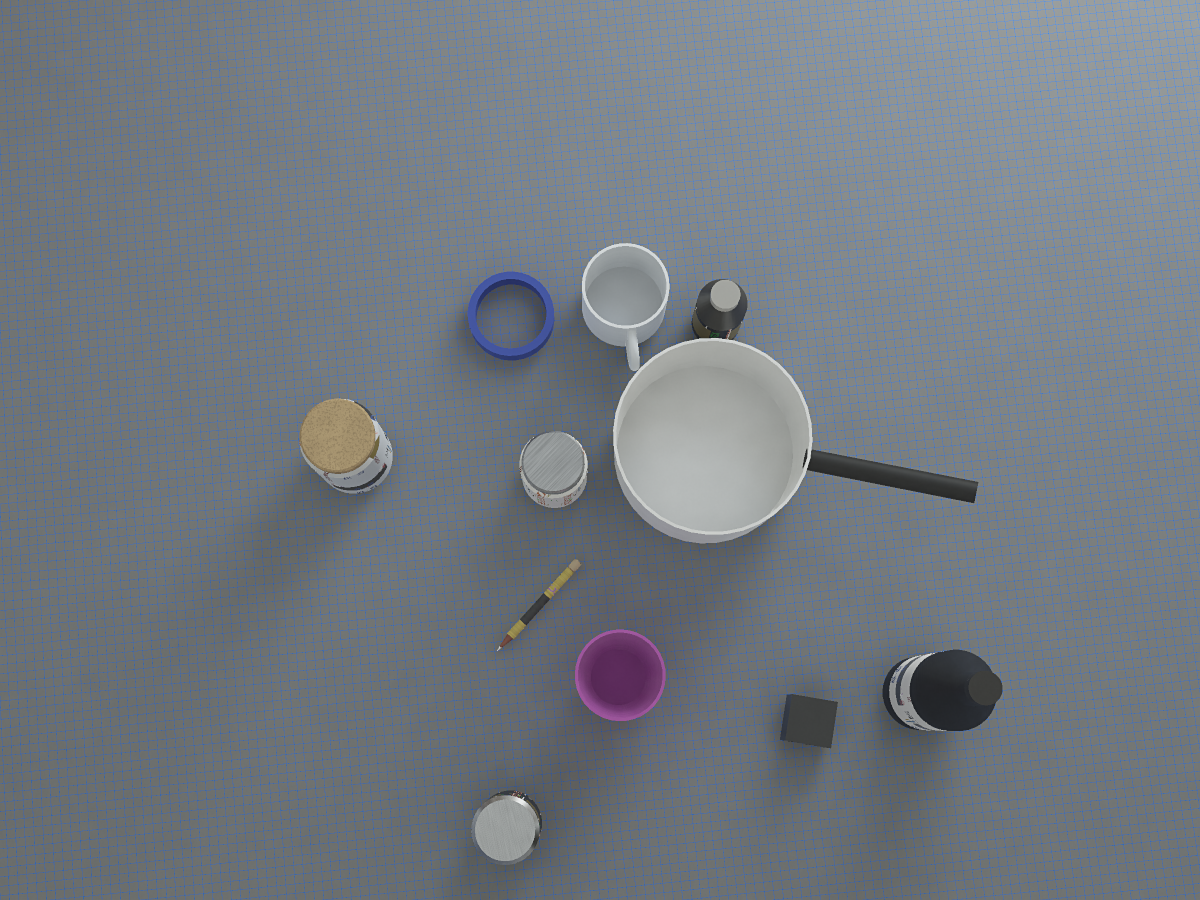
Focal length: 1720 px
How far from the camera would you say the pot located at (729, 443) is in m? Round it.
1.8 m
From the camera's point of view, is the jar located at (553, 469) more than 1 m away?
yep
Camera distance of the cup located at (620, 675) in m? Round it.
1.8 m
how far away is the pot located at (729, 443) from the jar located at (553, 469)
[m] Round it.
0.2 m
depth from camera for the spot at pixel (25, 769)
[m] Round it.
1.8 m
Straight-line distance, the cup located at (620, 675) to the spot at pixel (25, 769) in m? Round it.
0.6 m
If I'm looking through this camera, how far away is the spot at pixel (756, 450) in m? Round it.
1.8 m
